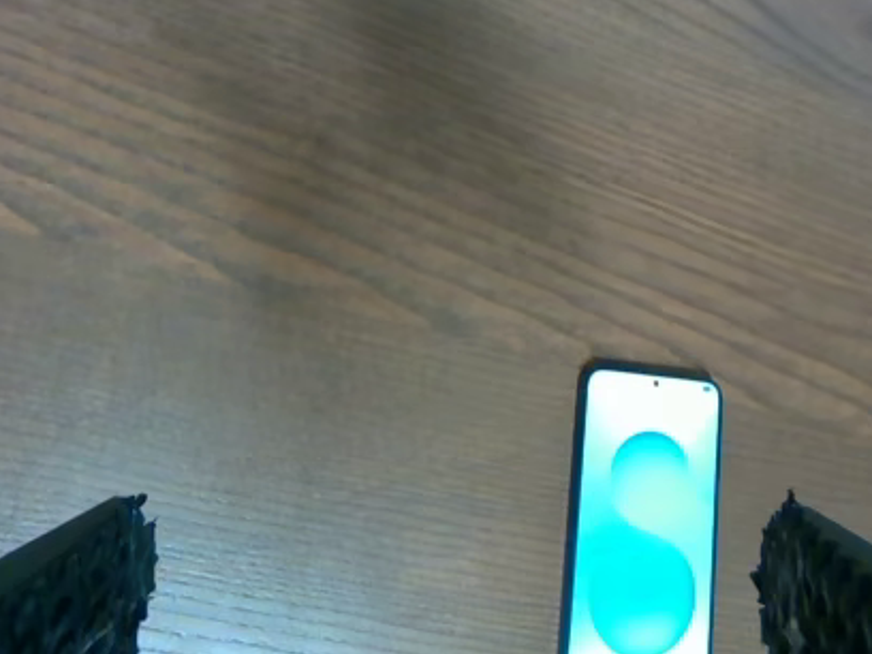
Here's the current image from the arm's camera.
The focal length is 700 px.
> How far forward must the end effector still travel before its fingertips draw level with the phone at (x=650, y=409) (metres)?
0.202 m.
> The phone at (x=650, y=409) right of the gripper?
Yep.
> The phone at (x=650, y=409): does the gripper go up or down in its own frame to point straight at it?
Down.
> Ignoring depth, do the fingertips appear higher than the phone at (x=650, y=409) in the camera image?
Nope.
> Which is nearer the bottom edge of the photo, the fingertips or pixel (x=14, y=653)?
Pixel (x=14, y=653).
